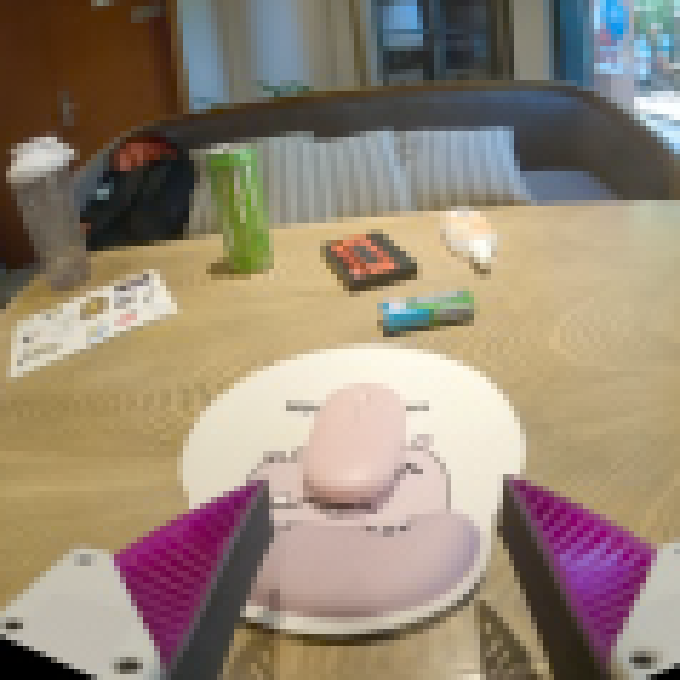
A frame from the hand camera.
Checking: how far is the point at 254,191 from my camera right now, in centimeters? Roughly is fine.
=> Somewhere near 54 centimeters.
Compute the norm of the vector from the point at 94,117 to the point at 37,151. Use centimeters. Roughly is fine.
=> I'd say 288 centimeters.
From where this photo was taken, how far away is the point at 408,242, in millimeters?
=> Looks like 610 millimeters.
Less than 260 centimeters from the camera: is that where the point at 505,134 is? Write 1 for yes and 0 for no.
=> 1
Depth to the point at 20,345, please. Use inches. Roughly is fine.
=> About 20 inches from the camera.
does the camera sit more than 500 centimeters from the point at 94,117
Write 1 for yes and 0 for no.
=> 0
